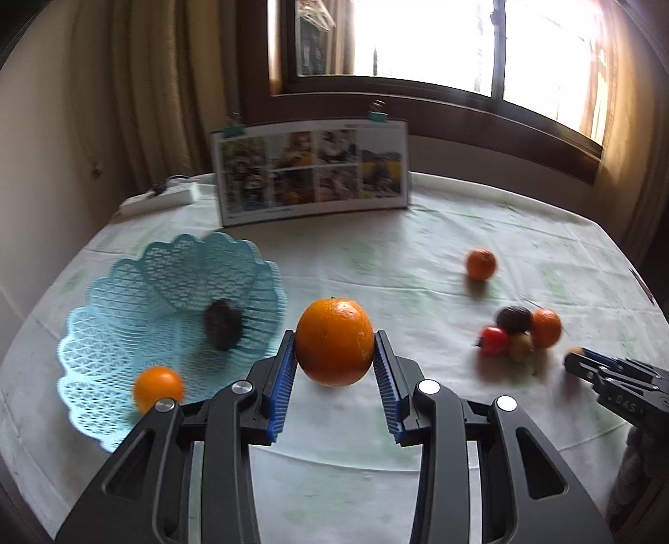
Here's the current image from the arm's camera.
| the surface at 152,152 or the surface at 382,312 nearer camera | surface at 382,312 |
| deeper of the surface at 115,306 and the surface at 214,172 | surface at 214,172 |
| distance camera to the surface at 511,279 (millimetres) | 271 |
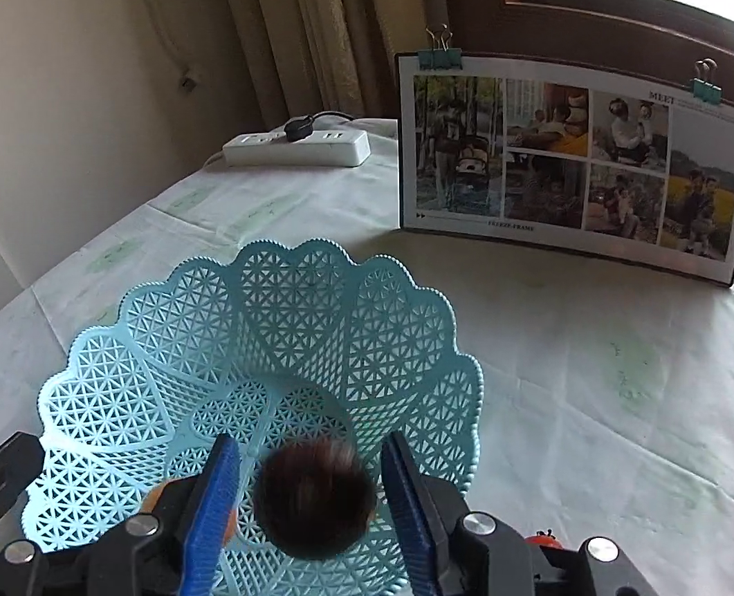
| the surface at 349,325 or the surface at 475,420 nearer camera | surface at 475,420 |
| deeper of the surface at 96,462 and the surface at 218,335 | surface at 218,335 |
| distance camera to the surface at 426,282 (millimetres) | 292 |
